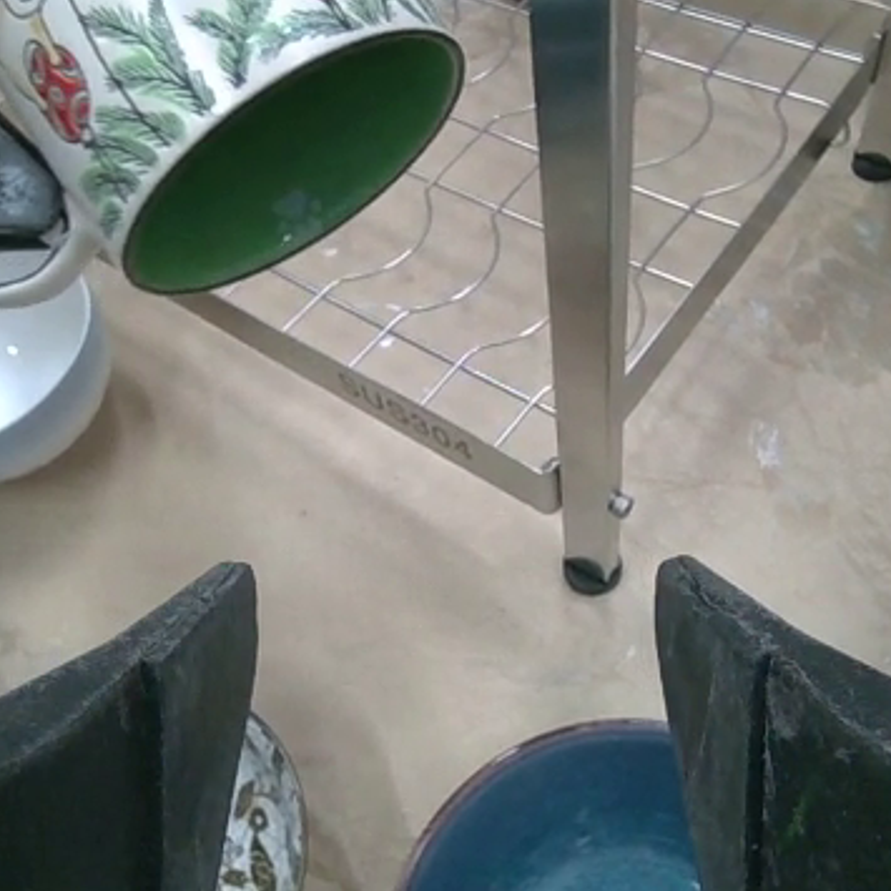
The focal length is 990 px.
Does the gripper lie to the right of the cartoon-printed mug seen at (217,48) in the frame? (yes/no) Answer: Yes
Does pushing the gripper 4.7 cm ahead make its fingertips undershoot the cartoon-printed mug seen at (217,48)? (yes/no) Answer: Yes
